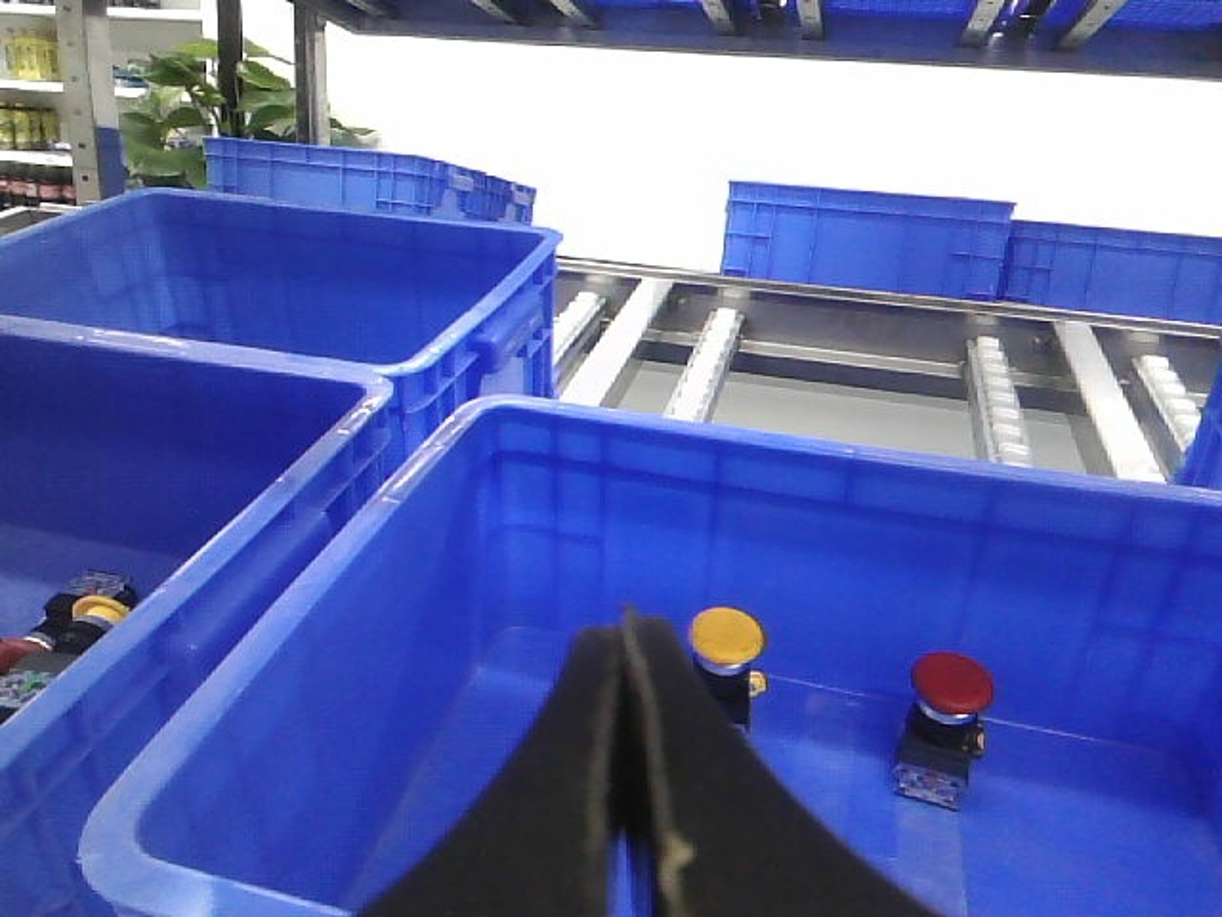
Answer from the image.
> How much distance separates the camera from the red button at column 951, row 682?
Somewhere near 43.6 centimetres.
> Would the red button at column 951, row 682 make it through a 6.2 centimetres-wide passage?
yes
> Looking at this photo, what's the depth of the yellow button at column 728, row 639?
That's 45.8 centimetres.
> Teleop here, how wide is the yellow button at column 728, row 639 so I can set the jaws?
Just about 3.6 centimetres.
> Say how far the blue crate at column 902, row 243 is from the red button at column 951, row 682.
Just about 81.6 centimetres.
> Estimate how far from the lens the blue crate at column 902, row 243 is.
114.7 centimetres from the camera.
